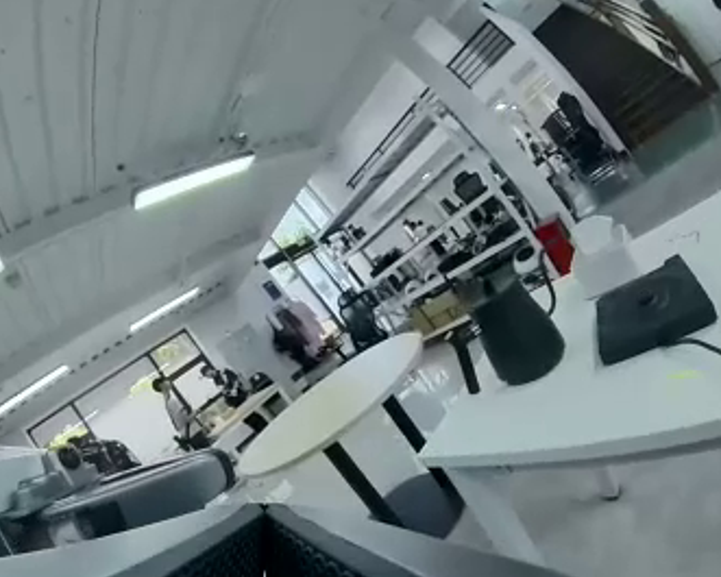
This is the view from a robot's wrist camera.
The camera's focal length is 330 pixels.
If I'm looking through this camera, how far away is pixel <330, 77>, in meters? Number only.

3.15

What's the camera's distance to pixel <471, 179>, in meters? Number only.

5.25

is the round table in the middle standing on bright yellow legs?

no, the legs on that table are black.

Range to the kettle at <521, 334>, in meters? Number only.

0.54

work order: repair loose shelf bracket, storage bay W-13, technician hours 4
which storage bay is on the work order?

W-13

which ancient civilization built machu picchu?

the inca

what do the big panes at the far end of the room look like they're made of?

glass

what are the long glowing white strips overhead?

they're ceiling lights.

How much farther away does pixel <79, 401> sit than pixel <412, 125>, in meters? Number only.

0.48

